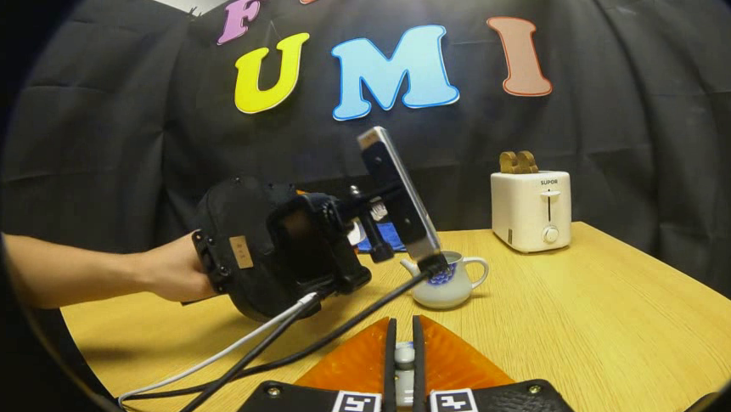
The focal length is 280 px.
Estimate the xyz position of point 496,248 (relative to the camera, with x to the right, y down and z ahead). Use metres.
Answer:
(0.265, 0.101, 0.503)

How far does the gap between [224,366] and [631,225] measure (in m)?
0.955

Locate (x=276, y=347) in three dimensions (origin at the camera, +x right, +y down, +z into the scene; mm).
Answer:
(-103, 174, 249)

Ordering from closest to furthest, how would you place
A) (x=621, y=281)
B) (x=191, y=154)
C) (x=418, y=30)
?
1. (x=621, y=281)
2. (x=418, y=30)
3. (x=191, y=154)

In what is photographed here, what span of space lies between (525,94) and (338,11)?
0.693 m

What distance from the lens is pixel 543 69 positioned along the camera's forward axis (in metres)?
0.556

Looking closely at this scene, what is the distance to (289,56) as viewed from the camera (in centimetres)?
74.3

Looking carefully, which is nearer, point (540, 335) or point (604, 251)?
point (540, 335)

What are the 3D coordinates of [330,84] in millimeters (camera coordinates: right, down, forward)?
(-112, -400, 721)

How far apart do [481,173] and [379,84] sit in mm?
394

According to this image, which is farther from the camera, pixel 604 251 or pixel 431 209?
pixel 431 209

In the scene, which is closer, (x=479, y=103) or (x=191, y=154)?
(x=479, y=103)

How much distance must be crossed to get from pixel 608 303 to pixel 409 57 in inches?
30.61

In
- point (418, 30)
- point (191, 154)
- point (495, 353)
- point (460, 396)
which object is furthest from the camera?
point (191, 154)

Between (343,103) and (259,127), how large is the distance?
0.288 meters

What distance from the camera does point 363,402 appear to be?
0.205ft

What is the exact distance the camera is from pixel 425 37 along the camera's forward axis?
24.96 inches

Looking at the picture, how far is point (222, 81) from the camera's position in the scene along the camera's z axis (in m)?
0.795

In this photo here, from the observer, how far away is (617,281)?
9.44 inches

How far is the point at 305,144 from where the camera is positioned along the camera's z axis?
0.760 meters

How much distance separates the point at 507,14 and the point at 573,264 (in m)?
0.821

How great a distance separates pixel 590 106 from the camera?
51.8 cm

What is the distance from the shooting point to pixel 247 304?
6.82 inches
